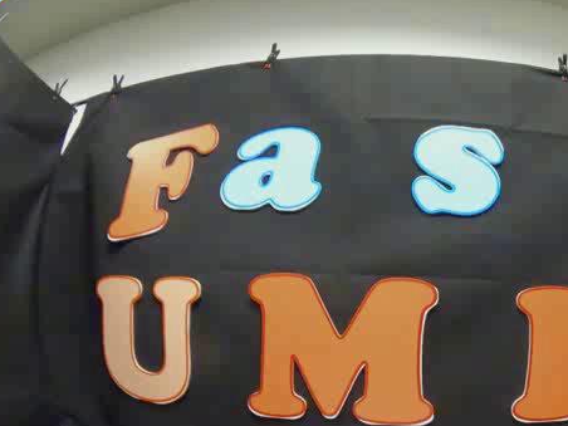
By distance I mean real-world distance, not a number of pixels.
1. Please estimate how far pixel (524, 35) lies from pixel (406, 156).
0.946 m
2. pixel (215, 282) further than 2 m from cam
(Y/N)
N
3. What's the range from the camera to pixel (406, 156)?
0.806 m
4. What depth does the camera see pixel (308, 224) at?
0.798 m
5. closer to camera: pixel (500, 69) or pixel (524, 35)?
Pixel (500, 69)
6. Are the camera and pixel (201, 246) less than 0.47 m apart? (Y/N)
N
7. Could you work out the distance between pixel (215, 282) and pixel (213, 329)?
0.107 m
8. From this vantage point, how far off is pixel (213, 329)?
0.785 m
